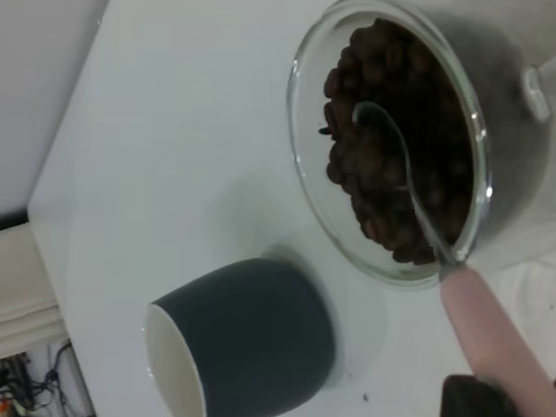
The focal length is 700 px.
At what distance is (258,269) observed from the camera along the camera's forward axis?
402mm

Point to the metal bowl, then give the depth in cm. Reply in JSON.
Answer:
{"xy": [379, 125], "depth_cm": 22.6}

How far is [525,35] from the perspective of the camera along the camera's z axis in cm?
25.5

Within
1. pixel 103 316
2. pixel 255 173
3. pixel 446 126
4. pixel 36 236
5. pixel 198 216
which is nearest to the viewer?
pixel 446 126

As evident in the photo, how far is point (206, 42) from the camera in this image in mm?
440

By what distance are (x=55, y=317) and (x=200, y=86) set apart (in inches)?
24.47

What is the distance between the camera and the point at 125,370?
778 millimetres

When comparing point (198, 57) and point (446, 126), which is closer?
point (446, 126)

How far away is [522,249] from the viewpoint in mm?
279

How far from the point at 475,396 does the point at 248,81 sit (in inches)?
12.56

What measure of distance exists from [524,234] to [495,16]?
0.268 feet

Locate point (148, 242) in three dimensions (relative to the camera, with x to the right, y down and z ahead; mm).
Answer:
(-113, 30, 612)

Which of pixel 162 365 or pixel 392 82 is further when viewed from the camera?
pixel 162 365

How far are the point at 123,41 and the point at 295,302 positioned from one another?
0.889 feet

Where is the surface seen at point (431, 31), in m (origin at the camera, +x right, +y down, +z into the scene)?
(0.040, -0.046, 0.189)

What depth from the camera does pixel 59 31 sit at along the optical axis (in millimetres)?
577

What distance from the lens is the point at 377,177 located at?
0.738ft

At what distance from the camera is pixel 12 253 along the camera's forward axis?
0.959m
